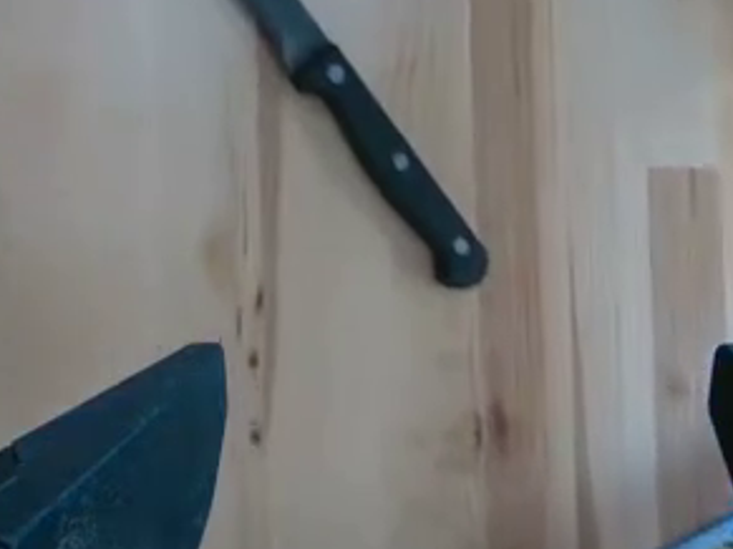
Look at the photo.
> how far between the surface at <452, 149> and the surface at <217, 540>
~6.5 inches
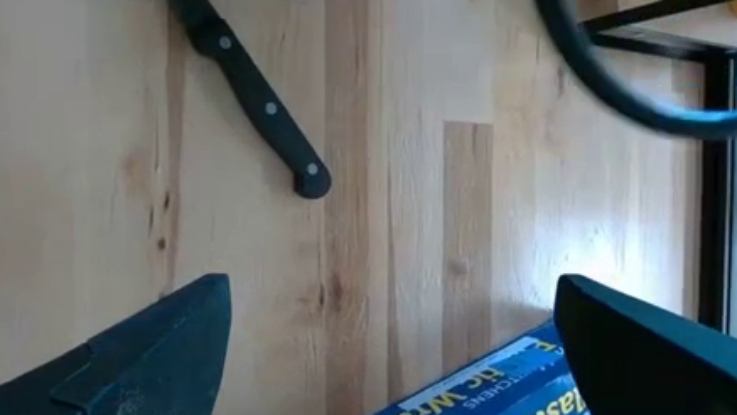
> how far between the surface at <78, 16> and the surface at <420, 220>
~8.7 inches
